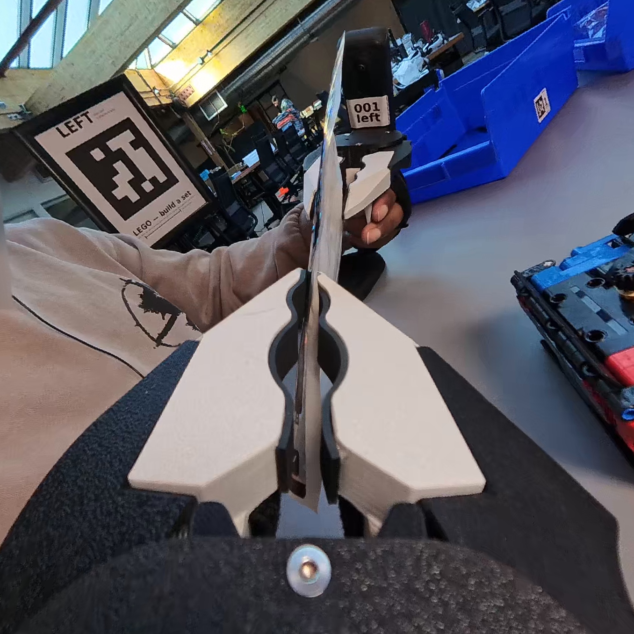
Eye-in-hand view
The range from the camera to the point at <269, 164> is 468 cm.
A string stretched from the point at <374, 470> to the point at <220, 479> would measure 3 cm.
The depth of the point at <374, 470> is 7 cm.
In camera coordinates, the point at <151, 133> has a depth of 77 cm.
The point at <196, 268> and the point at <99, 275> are 14 cm apart.
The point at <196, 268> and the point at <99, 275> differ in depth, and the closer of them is the point at <99, 275>.
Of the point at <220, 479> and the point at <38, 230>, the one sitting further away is the point at <38, 230>.
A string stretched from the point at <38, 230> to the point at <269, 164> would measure 467 cm.
